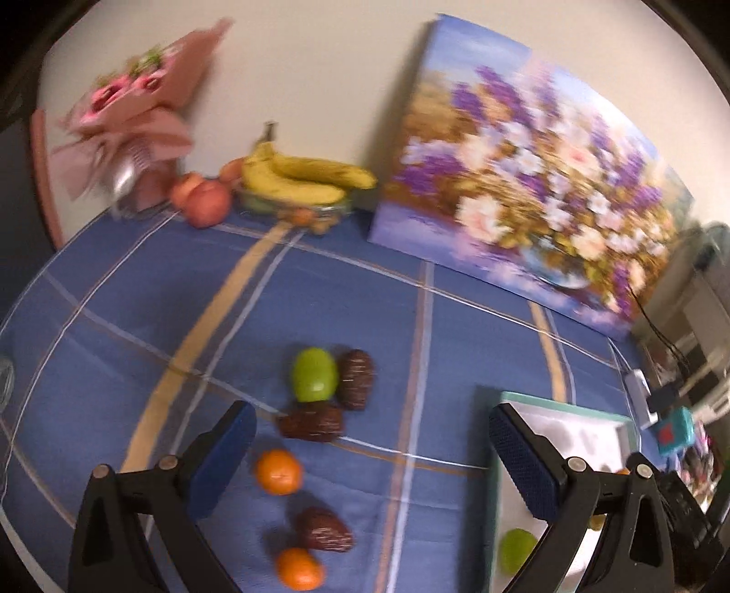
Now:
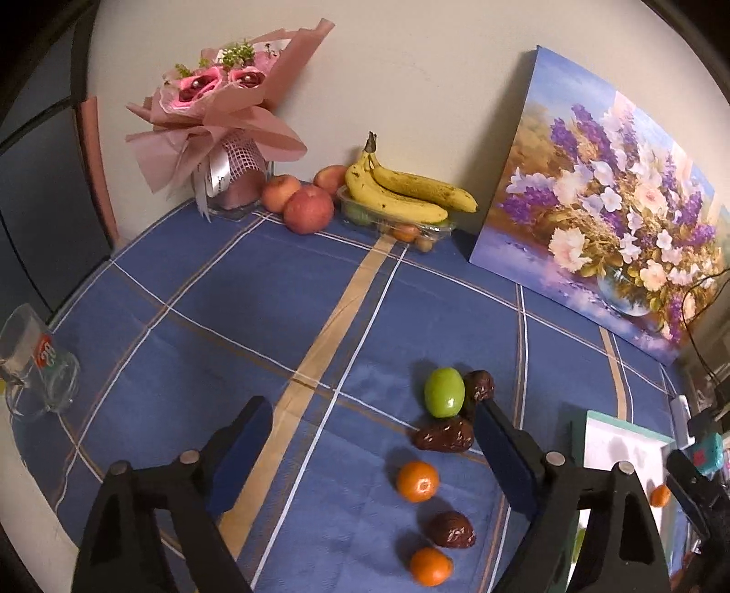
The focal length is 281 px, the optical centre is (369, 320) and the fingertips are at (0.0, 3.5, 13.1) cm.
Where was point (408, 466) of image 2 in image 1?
[263, 454]
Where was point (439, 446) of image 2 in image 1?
[303, 434]
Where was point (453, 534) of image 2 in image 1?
[313, 534]
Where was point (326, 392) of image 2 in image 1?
[195, 379]
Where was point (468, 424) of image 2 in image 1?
[343, 410]
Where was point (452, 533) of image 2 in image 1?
[313, 533]
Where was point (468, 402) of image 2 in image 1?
[343, 385]
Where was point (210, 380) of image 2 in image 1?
[105, 373]
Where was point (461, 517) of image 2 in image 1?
[326, 515]
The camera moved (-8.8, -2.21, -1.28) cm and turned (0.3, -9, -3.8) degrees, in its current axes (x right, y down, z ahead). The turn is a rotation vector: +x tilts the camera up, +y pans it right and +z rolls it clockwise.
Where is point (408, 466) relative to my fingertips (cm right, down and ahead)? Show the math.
In image 1: (263, 454)
Lens distortion: too large to triangulate
Depth ≈ 20.8 cm
Right of the camera ≈ 3.2 cm
Down from the camera ≈ 12.0 cm
Offset = (right, down, depth) - fingertips = (3.2, 12.0, 20.8) - (0.0, 3.5, 13.1) = (3.2, 8.5, 7.7) cm
Between the fingers? no
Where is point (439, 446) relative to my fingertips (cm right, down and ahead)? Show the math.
In image 1: (303, 434)
Lens distortion: too large to triangulate
Depth ≈ 22.7 cm
Right of the camera ≈ 6.3 cm
Down from the camera ≈ 11.2 cm
Offset = (right, down, depth) - fingertips = (6.3, 11.2, 22.7) - (0.0, 3.5, 13.1) = (6.3, 7.7, 9.6) cm
Between the fingers? no
